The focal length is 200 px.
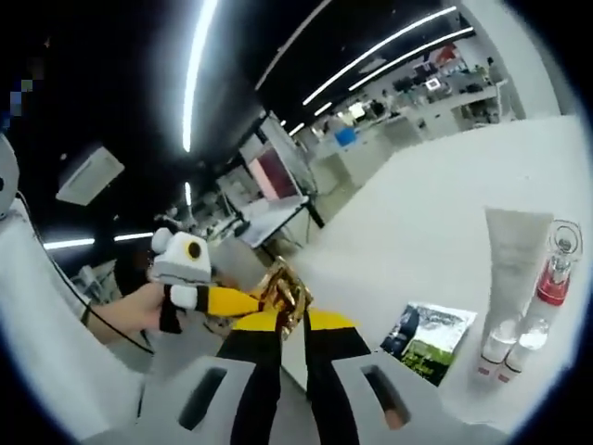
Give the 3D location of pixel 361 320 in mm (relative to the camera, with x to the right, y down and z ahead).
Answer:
(114, 170, 299)

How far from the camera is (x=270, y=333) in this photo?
0.080 m

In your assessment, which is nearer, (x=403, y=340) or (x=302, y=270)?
(x=403, y=340)

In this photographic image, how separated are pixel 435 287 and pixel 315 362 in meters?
0.299

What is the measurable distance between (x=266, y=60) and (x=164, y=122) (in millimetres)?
1974

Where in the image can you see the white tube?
(509, 264)

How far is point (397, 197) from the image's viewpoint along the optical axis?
0.590 meters

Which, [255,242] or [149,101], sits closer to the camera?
[255,242]

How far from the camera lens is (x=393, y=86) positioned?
3.564 m

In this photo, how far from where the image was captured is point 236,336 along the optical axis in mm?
75

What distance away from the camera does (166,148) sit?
282.2 centimetres

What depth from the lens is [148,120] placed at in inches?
78.66

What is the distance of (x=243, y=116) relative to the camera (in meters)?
0.553

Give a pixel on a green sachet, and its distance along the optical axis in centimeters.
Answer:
[428, 339], 18.6 centimeters

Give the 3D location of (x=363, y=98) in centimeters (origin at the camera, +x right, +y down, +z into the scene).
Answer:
(171.9, -316.3, 408.6)

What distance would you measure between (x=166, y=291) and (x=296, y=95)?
5246 millimetres

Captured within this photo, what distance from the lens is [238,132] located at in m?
0.630

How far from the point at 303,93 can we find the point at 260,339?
5.369 m

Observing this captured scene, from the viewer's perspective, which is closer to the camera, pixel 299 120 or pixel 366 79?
pixel 366 79
